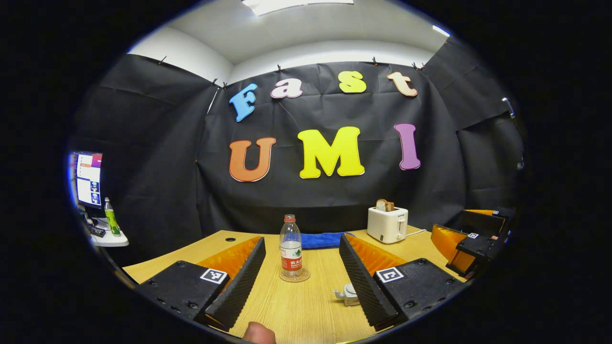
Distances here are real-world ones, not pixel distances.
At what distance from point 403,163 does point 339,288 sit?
0.733 meters

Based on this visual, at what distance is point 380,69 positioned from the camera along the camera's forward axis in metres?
0.770

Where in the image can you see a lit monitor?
[89, 177]

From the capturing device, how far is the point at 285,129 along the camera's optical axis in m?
0.838

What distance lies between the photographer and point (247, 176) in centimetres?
80.4

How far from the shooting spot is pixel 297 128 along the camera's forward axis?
0.819 metres

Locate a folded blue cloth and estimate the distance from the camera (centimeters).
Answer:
(325,240), 57.8 centimeters

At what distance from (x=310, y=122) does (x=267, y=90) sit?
49.8 centimetres

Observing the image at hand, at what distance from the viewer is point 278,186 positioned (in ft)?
2.510

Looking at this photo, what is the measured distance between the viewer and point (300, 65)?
0.973m

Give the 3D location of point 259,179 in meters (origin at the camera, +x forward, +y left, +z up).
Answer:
(0.789, 0.241, -0.025)

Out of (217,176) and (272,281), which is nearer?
(272,281)

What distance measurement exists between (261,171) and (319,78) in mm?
815

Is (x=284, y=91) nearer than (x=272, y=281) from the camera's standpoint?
No

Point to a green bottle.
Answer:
(111, 217)

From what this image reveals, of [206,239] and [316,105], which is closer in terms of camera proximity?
[206,239]

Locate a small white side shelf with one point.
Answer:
(111, 238)

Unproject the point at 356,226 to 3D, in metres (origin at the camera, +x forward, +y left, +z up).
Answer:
(0.719, -0.265, -0.298)

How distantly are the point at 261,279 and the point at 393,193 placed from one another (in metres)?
0.741

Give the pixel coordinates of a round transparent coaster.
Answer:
(294, 276)

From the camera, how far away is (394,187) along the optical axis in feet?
2.333

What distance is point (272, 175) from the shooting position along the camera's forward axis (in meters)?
0.783

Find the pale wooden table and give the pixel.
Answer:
[297, 310]
